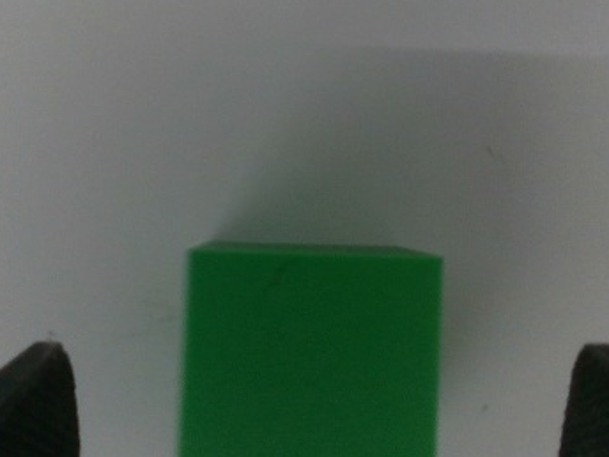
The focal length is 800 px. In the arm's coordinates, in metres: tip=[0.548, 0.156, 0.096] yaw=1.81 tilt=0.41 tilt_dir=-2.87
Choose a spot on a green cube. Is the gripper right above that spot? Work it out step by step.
Green cube: pixel (312, 378)
Where the gripper would land: (311, 370)
Offset right in the image ≈ 0.000 m
Offset up in the image ≈ -0.001 m
Image right, in the arm's axes = (cos(yaw), sin(yaw)) = (cos(1.81), sin(1.81)) = (-0.237, 0.972)
Image up, in the arm's axes = (-sin(yaw), cos(yaw)) = (-0.972, -0.237)
Move = offset right × image right + offset up × image up = 0.000 × (-0.237, 0.972) + (-0.001) × (-0.972, -0.237) = (0.001, 0.000) m
Goal = tip + move = (0.548, 0.156) + (0.001, 0.000) = (0.549, 0.156) m
Distance to move = √(0.001² + 0.000²) = 0.001 m
Lined up (within 0.02 m)? 0.001 < 0.02, so yes
